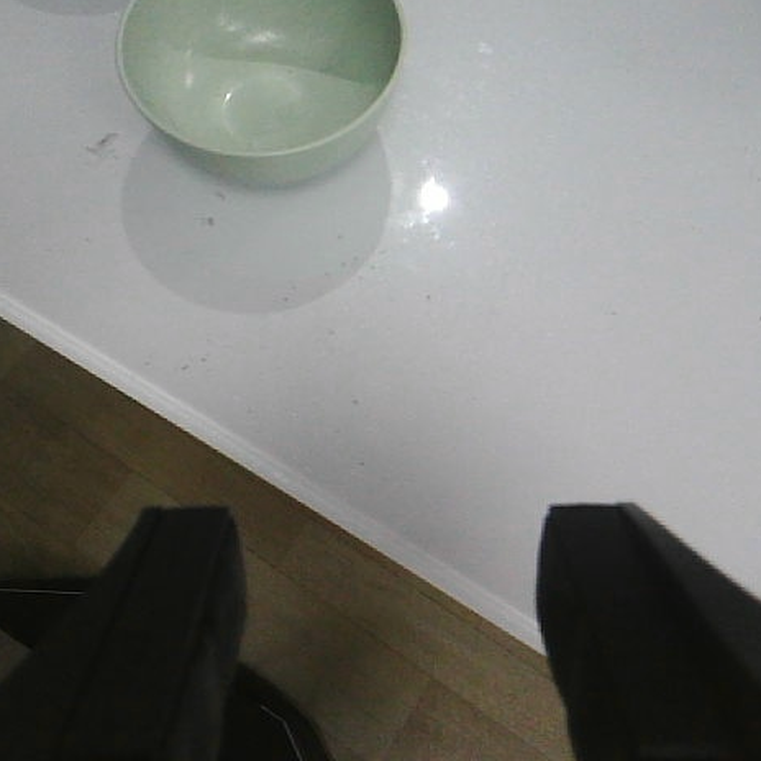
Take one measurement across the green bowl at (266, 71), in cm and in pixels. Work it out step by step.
Physical size ≈ 12.6 cm
Edges: (122, 78), (392, 78)
Size in pixels = 392 - 122 = 270 px
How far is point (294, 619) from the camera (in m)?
1.08
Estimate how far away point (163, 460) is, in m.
1.17
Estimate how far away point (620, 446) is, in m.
0.36
